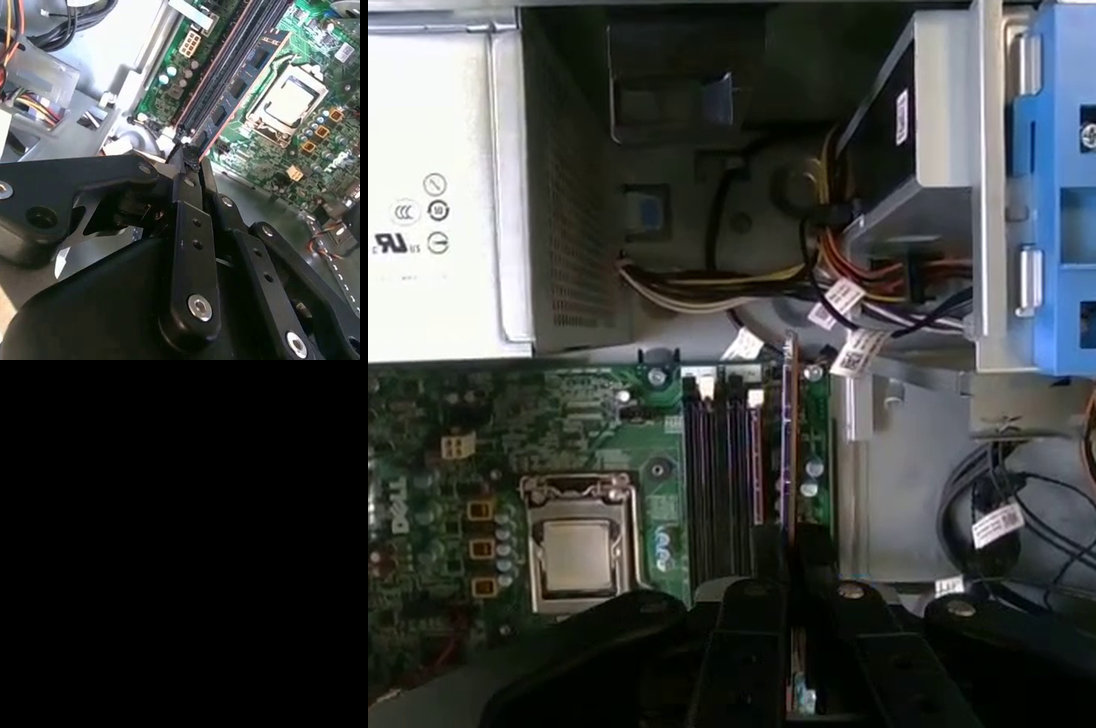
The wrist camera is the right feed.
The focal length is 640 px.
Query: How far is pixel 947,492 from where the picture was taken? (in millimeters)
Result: 313 mm.
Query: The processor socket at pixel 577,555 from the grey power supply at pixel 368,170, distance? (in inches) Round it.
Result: 8 in.
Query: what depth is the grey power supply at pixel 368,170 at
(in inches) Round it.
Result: 6 in.
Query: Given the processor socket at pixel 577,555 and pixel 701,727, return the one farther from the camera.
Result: The processor socket at pixel 577,555.
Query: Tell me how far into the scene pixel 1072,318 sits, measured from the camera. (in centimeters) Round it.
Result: 14 cm.
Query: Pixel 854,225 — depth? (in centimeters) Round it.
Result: 23 cm.
